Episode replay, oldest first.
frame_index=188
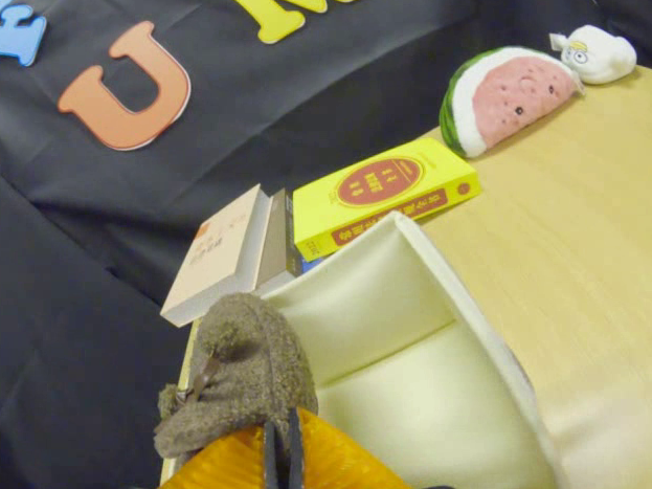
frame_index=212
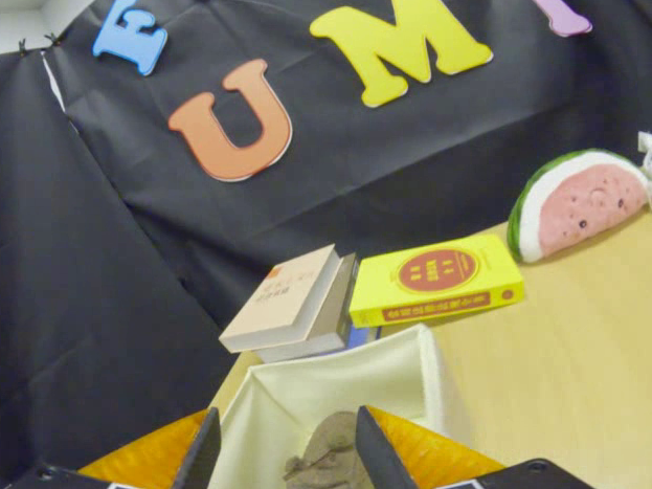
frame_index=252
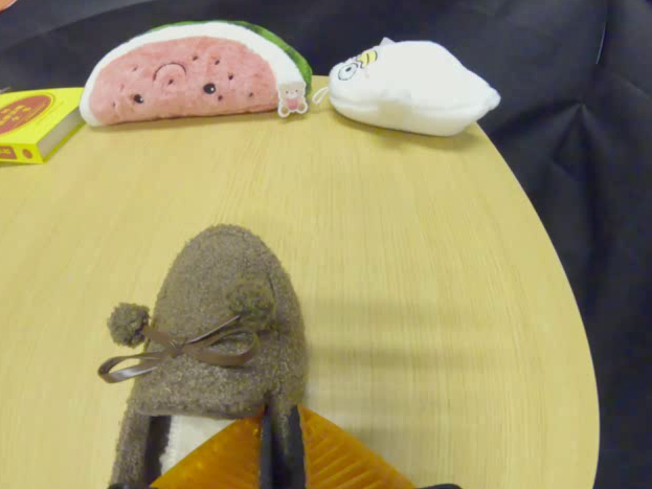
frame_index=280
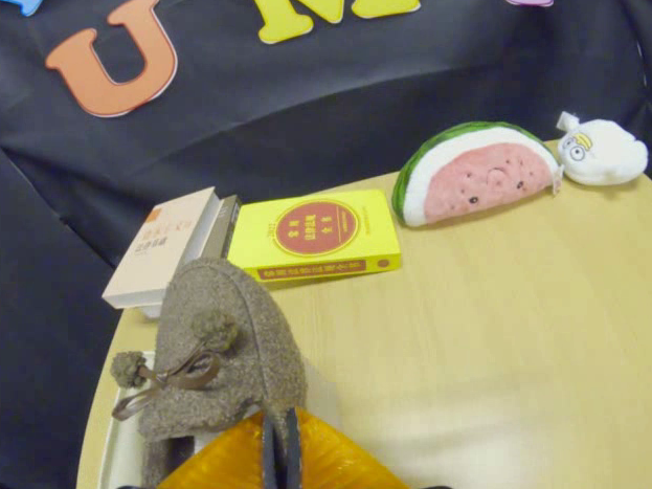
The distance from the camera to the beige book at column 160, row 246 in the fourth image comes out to 57.0 centimeters.
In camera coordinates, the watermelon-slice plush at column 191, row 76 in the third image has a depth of 32.0 centimeters.
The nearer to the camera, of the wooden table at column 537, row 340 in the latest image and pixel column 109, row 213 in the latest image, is the wooden table at column 537, row 340 in the latest image.
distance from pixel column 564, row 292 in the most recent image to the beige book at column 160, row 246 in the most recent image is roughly 67.2 centimeters
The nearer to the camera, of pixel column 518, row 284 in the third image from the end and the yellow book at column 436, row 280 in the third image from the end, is pixel column 518, row 284 in the third image from the end.
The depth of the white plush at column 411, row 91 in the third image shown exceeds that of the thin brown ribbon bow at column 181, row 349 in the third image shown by 19.0 centimeters.
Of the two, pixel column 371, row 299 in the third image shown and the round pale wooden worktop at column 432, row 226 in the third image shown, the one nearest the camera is pixel column 371, row 299 in the third image shown.
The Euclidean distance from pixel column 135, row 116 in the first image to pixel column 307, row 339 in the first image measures 75.6 centimeters.
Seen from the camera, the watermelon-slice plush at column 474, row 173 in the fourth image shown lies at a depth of 47.9 centimeters.
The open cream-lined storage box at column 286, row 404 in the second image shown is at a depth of 32.9 centimeters.
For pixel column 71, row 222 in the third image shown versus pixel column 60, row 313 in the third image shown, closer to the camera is pixel column 60, row 313 in the third image shown.
